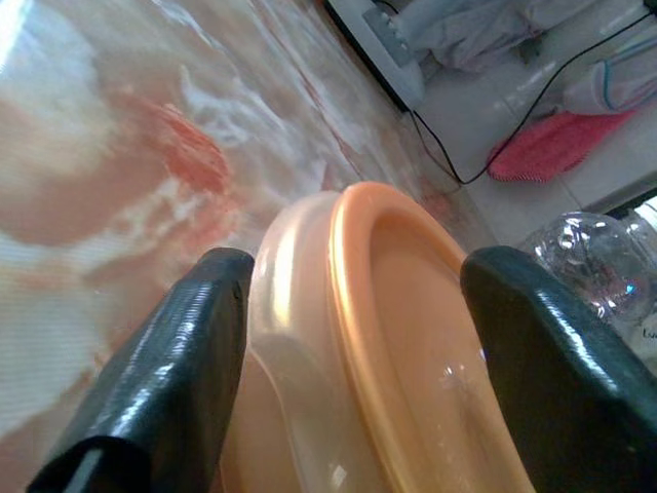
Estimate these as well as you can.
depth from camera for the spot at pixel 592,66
72.3cm
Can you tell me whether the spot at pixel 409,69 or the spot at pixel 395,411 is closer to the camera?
the spot at pixel 395,411
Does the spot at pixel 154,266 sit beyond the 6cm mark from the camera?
yes
